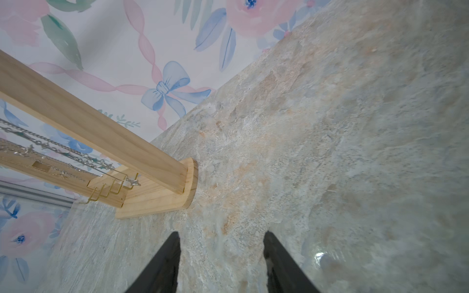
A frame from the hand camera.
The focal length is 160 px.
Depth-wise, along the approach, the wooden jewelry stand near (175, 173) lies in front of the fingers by one hundred sixty-one millimetres.
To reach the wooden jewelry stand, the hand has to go left.
